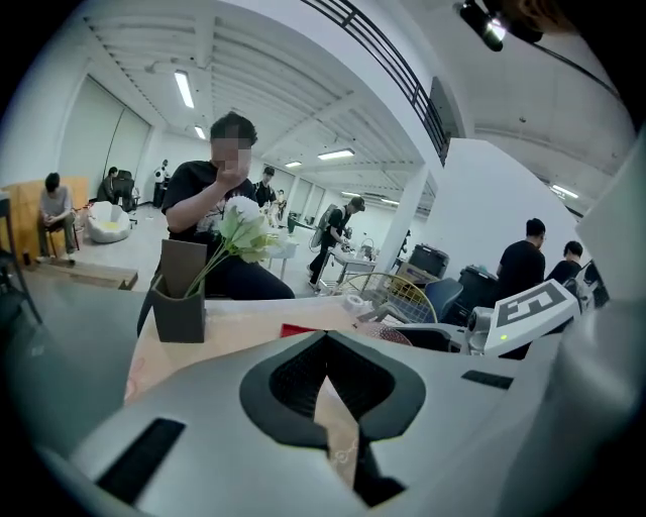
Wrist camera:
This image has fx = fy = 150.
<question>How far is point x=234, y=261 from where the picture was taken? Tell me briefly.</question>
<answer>0.64 m.</answer>
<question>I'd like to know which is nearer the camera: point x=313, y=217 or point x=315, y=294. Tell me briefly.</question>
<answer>Looks like point x=315, y=294.</answer>
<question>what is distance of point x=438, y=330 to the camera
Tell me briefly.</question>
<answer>Looks like 0.14 m.</answer>
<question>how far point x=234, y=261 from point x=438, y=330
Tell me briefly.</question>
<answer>Estimated: 0.74 m.</answer>
